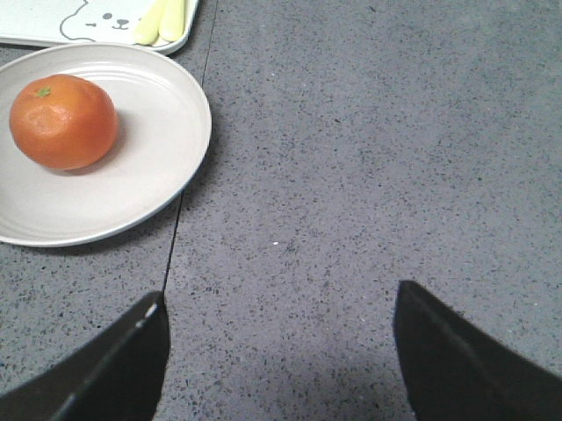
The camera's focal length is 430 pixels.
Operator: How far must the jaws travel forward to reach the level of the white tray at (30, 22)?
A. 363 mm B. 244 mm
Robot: A
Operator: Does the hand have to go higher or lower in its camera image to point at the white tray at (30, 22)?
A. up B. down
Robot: A
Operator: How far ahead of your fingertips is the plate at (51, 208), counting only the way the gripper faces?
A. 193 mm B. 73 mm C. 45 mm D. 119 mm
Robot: A
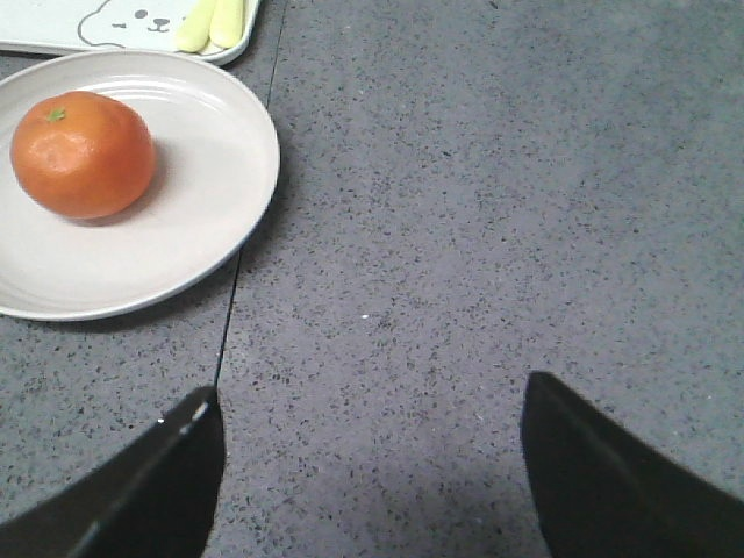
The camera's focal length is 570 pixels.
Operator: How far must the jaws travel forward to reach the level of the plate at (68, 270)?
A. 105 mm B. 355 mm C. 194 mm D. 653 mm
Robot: C
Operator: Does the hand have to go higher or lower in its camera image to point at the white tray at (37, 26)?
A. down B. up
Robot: B
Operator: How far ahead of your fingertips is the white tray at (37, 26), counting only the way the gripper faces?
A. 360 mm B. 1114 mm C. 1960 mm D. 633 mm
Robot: A
